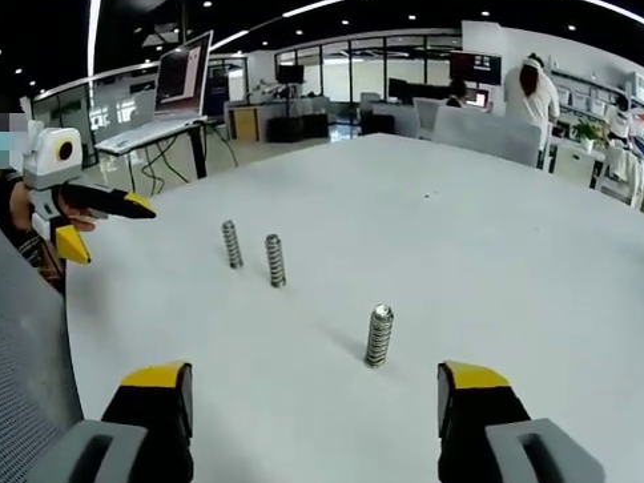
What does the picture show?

A wide-angle view of a pale table with three upright metal springs on it, in an office-like room.

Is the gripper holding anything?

No, the gripper's jaws at the bottom of the view are open and empty.

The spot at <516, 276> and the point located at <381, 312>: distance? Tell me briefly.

Around 0.27 m.

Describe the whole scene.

Three metallic, spring-like cylinders stand on a large pale table, with open yellow-and-black gripper jaws at the bottom edge. On the left, a hand holds another gripper with yellow tips. Behind the table is an office with screens, desks, glass partitions and a few people.

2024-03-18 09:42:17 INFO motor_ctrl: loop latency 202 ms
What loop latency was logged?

202 ms

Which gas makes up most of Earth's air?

Nitrogen makes up most of Earth's air.

